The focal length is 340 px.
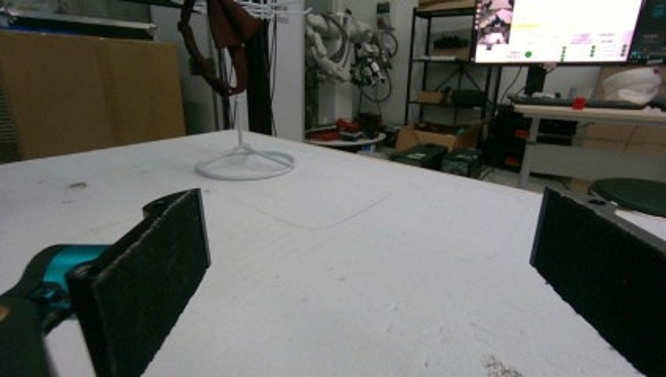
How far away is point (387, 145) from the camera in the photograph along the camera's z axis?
11.413ft

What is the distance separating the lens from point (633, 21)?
1313 millimetres

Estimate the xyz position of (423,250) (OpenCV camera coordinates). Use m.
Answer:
(0.072, 0.050, 0.272)

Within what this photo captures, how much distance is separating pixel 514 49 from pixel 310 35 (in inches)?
69.17

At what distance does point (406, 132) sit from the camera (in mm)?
2742

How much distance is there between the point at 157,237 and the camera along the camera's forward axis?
6.8 centimetres

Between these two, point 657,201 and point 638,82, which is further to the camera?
point 638,82

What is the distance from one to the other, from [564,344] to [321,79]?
313.3cm

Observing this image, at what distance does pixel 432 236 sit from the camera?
0.295m

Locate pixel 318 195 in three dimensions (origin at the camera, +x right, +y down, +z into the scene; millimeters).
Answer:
(-17, 9, 383)

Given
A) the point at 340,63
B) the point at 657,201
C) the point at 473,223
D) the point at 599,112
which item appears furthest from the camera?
the point at 340,63

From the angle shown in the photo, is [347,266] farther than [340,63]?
No

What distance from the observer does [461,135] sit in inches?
98.24

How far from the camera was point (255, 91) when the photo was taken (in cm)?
146.6

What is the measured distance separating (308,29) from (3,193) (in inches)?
108.28

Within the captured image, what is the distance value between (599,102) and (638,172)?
0.498 m

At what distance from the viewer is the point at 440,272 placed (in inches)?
9.57
